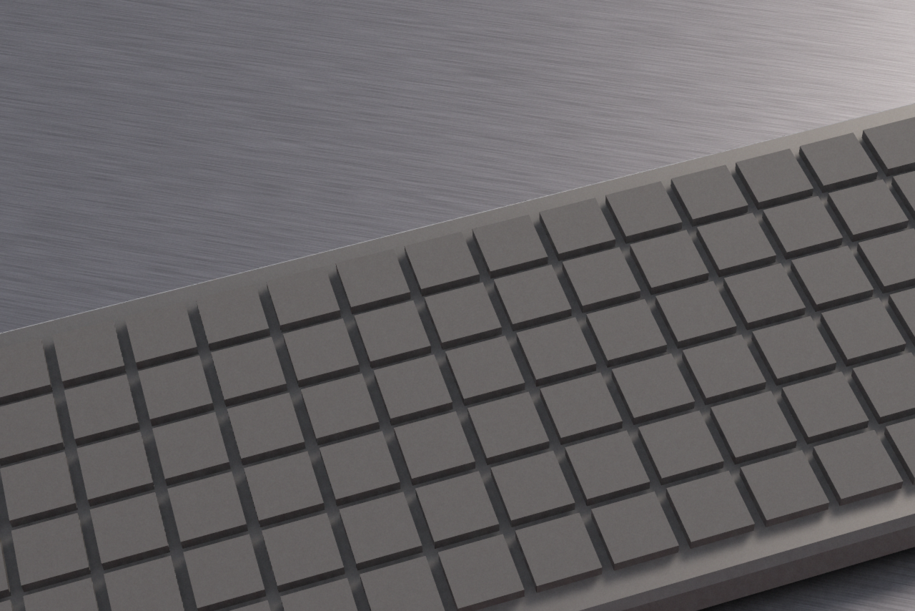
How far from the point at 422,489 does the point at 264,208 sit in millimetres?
120

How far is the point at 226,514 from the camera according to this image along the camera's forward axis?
45.1cm

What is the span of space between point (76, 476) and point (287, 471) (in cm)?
5.3

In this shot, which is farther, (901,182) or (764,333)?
(901,182)

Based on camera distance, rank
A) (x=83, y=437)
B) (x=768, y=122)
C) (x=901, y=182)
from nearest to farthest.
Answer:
(x=83, y=437) → (x=901, y=182) → (x=768, y=122)

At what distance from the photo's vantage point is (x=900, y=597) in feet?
1.472

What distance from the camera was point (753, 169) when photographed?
517mm

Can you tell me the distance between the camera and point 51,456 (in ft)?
1.522

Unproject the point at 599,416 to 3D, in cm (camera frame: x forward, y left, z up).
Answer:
(46.5, -3.5, -2.7)

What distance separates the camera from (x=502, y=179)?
21.33 inches

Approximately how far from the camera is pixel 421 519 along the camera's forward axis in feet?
1.481

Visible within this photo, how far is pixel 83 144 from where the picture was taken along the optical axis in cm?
55.7

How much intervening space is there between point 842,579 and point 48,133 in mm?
267

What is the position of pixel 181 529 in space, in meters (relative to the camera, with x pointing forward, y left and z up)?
(0.449, 0.066, -0.053)

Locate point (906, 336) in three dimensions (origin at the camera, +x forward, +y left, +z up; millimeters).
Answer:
(481, -114, -8)

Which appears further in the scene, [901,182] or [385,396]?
[901,182]

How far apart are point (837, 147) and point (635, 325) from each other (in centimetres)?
8.6

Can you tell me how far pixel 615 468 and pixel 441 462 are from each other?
0.042 metres

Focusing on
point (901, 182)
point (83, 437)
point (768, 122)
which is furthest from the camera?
point (768, 122)

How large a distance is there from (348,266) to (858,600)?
0.514 ft

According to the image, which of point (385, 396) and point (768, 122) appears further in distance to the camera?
point (768, 122)

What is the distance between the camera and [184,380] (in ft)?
1.566

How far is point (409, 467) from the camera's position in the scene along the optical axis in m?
0.458
